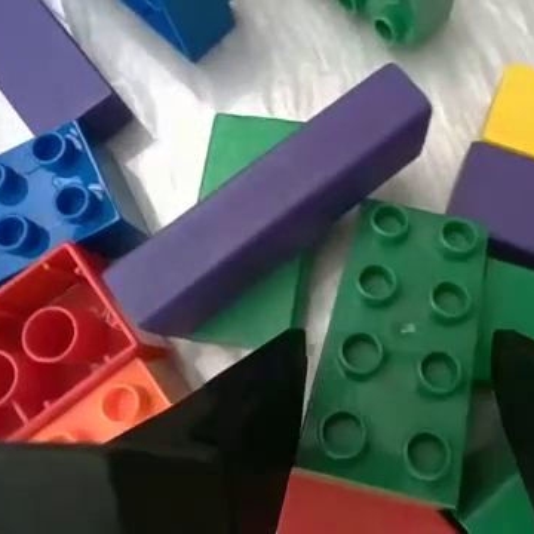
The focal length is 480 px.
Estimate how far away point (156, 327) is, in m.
0.100
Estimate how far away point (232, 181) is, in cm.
9.9
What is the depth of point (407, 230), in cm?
11.0
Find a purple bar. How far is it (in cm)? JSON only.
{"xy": [270, 208], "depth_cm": 9.9}
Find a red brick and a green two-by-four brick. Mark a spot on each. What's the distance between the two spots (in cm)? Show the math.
Red brick: at (3, 356), depth ≈ 11.0 cm
Green two-by-four brick: at (404, 282), depth ≈ 10.7 cm
Gap in the image plane ≈ 9.4 cm
Depth gap = 11.0 − 10.7 = 0.3 cm
Distance = √(gap in the image plane² + depth gap²) = √(9.4² + 0.3²) = 9.4 cm
